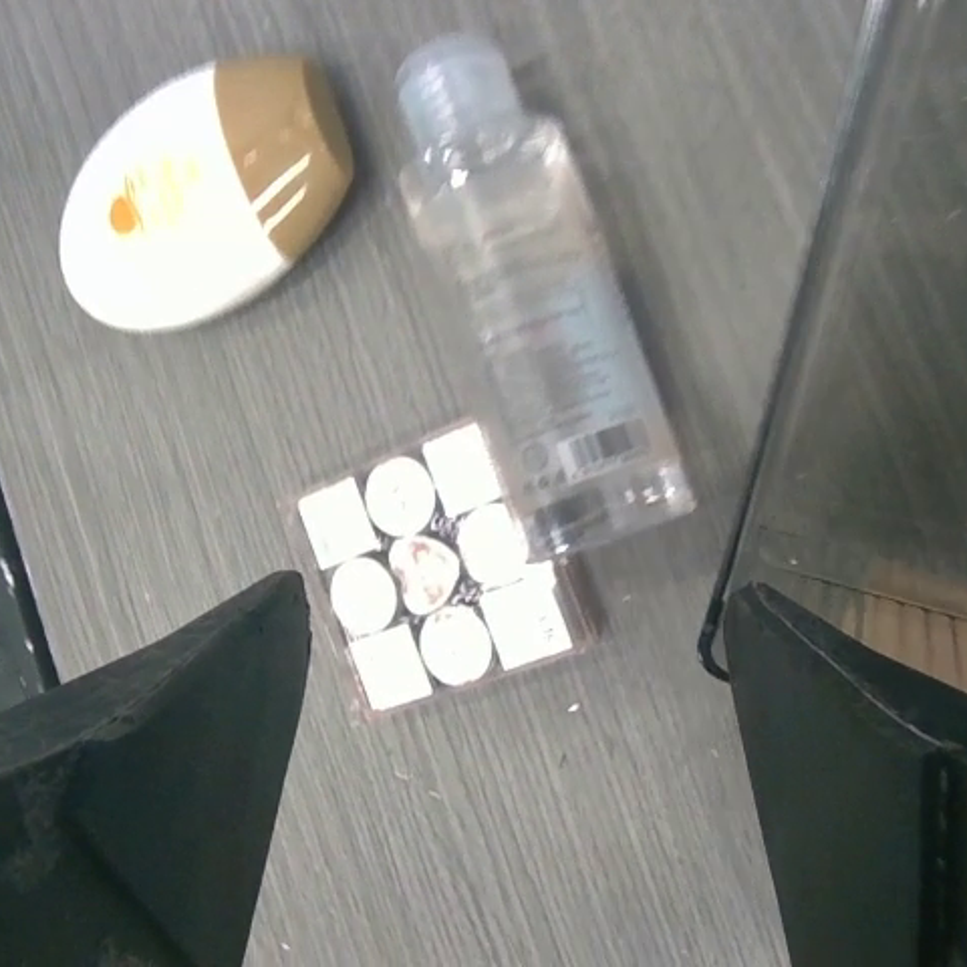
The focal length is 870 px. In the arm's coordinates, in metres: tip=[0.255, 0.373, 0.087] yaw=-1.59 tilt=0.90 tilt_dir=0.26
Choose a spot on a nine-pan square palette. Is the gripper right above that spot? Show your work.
Nine-pan square palette: pixel (456, 613)
Where the gripper would land: (610, 560)
Offset right in the image ≈ -0.042 m
Offset up in the image ≈ -0.016 m
Image right, in the arm's axes = (cos(yaw), sin(yaw)) = (cos(-1.59), sin(-1.59)) = (-0.019, -1.000)
Image up, in the arm's axes = (-sin(yaw), cos(yaw)) = (1.000, -0.019)
Move = offset right * image right + offset up * image up = -0.042 * (-0.019, -1.000) + (-0.016) * (1.000, -0.019) = (-0.015, 0.042) m
New position = tip + move = (0.255, 0.373) + (-0.015, 0.042) = (0.240, 0.415) m
Distance to move = sqrt((-0.015)^2 + 0.042^2) = 0.045 m
Lined up (within 0.02 m)? 0.045 >= 0.02, so no
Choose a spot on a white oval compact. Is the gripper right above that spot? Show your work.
White oval compact: pixel (206, 192)
Where the gripper would land: (610, 560)
Offset right in the image ≈ -0.099 m
Offset up in the image ≈ 0.093 m
Image right, in the arm's axes = (cos(yaw), sin(yaw)) = (cos(-1.59), sin(-1.59)) = (-0.019, -1.000)
Image up, in the arm's axes = (-sin(yaw), cos(yaw)) = (1.000, -0.019)
Move = offset right * image right + offset up * image up = -0.099 * (-0.019, -1.000) + 0.093 * (1.000, -0.019) = (0.095, 0.097) m
New position = tip + move = (0.255, 0.373) + (0.095, 0.097) = (0.350, 0.470) m
Distance to move = sqrt(0.095^2 + 0.097^2) = 0.136 m
Lined up (within 0.02 m)? 0.136 >= 0.02, so no
